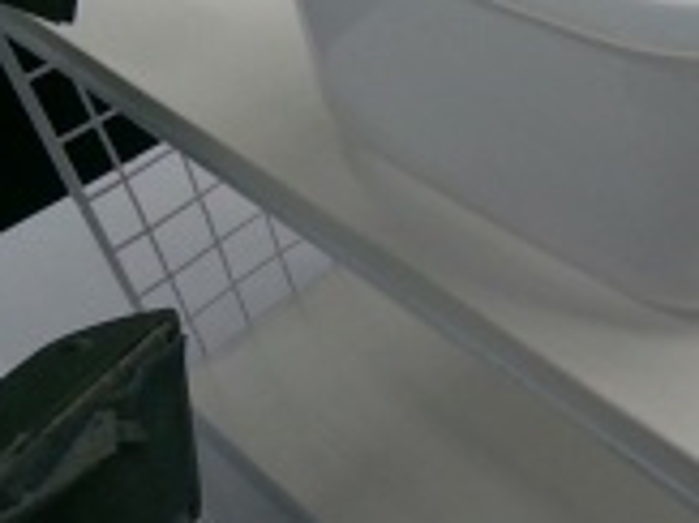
[INFO] camera-to-point (45, 276) distance (mm): 517
[INFO] depth of point (563, 370) (mm): 148
[INFO] nearest to cam (point (259, 276)|point (353, 117)): point (353, 117)
[INFO] camera depth of point (602, 216) (mm): 148
[INFO] viewer distance to point (143, 182) (mm): 554
[INFO] point (379, 70) depth value (mm): 177
[INFO] d(point (353, 117), point (45, 276)) (mm): 357
